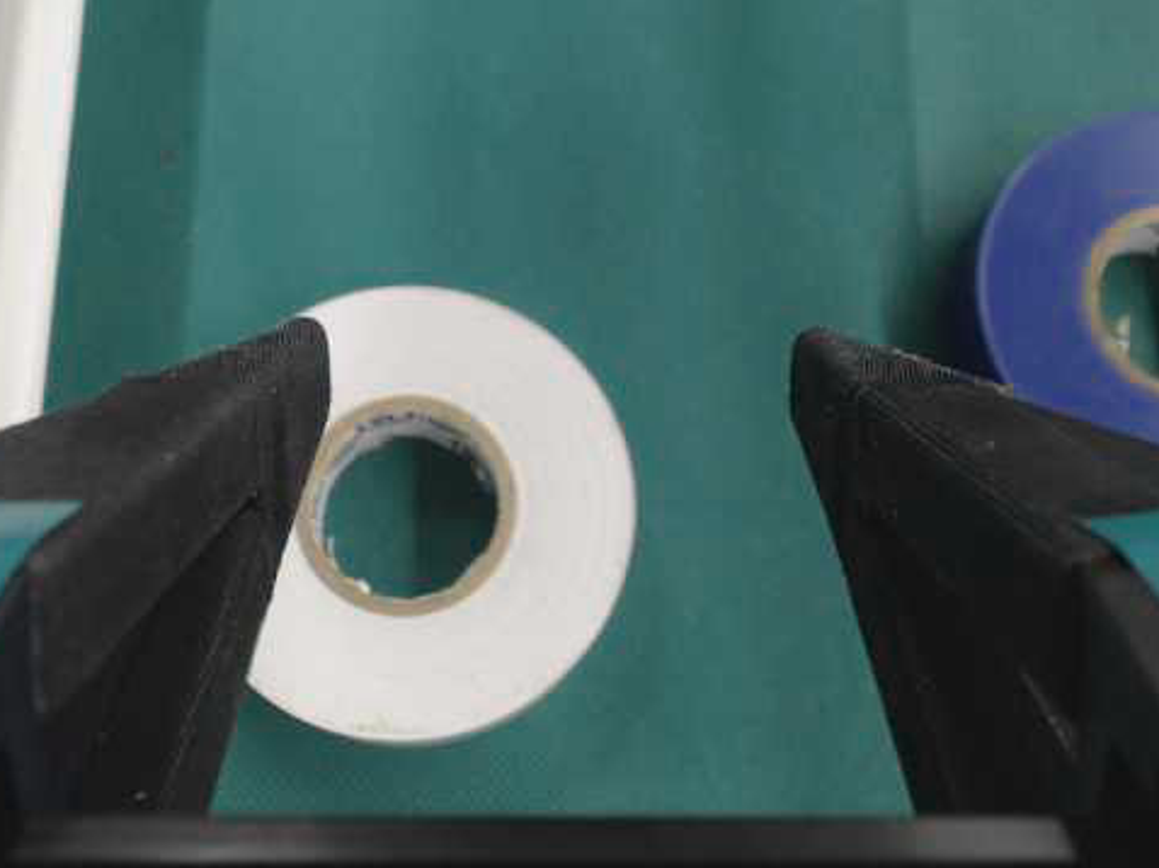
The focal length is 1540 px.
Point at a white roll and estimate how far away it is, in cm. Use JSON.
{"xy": [447, 367], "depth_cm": 26.0}
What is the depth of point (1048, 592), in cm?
9.9
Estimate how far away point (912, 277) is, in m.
0.291
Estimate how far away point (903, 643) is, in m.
0.135
